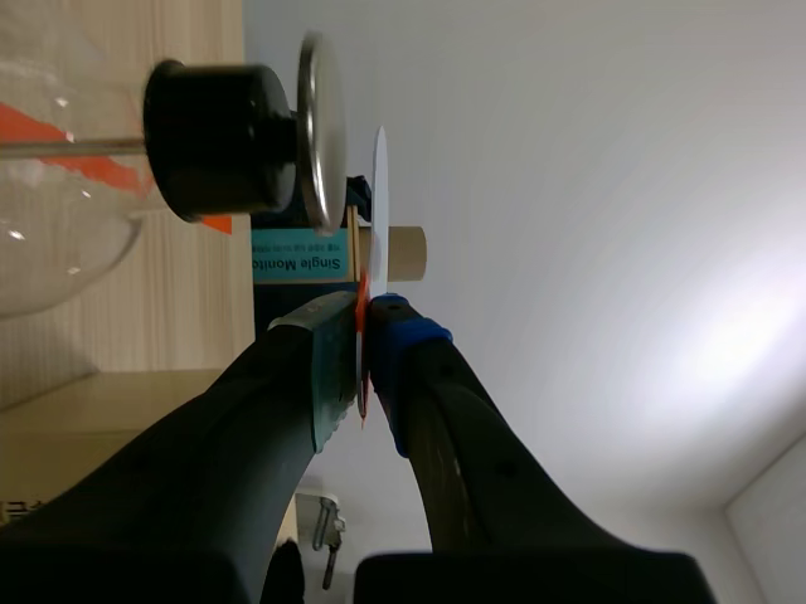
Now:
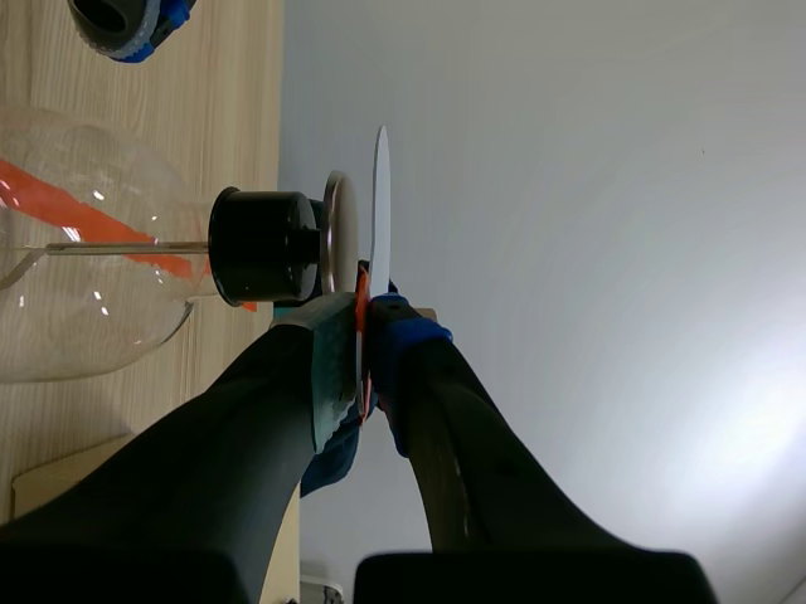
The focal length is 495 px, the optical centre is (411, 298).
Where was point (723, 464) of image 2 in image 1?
[699, 371]
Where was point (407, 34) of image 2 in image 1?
out of view
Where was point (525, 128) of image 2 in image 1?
[517, 22]
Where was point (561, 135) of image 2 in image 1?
[556, 29]
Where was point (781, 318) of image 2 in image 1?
[769, 229]
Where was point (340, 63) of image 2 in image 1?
out of view
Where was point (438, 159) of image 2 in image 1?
[422, 58]
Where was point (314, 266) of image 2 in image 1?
[291, 167]
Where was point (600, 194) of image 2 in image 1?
[595, 97]
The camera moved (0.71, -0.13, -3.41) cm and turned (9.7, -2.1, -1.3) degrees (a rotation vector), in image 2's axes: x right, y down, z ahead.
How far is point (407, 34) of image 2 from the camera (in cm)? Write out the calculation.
Match in image 1: out of view, so can't triangulate
Estimated depth: about 85.0 cm
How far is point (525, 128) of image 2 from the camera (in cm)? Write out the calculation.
Match in image 1: (517, 22)
Lens distortion: small
Without the rotation = (517, 22) rotated by (-9.7, 2.1, 1.3) degrees = (533, 124)
Shift in x = 533 - 525 = 8 px, too small to triangulate
Estimated depth: about 94.6 cm
